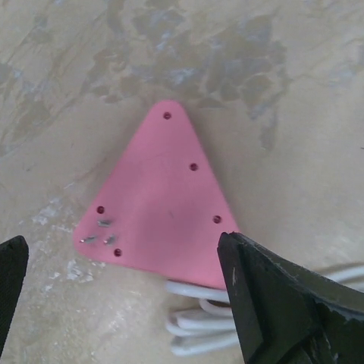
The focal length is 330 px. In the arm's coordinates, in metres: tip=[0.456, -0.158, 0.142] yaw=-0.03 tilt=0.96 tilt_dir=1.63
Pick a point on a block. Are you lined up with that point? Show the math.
Block: pixel (161, 197)
Where the gripper would land, going straight down: (149, 232)
Error right in the image ≈ 0.009 m
Error up in the image ≈ 0.025 m
Image right, in the arm's axes = (cos(yaw), sin(yaw)) = (cos(-0.03), sin(-0.03)) = (1.000, -0.030)
Image up, in the arm's axes = (-sin(yaw), cos(yaw)) = (0.030, 1.000)
Move = error right · image right + error up · image up = 0.009 · (1.000, -0.030) + 0.025 · (0.030, 1.000) = (0.010, 0.025) m
Target = tip + move = (0.456, -0.158) + (0.010, 0.025) = (0.466, -0.133) m
Distance to move = √(0.010² + 0.025²) = 0.027 m
Lined up (within 0.02 m)? 0.027 ≥ 0.02, so no
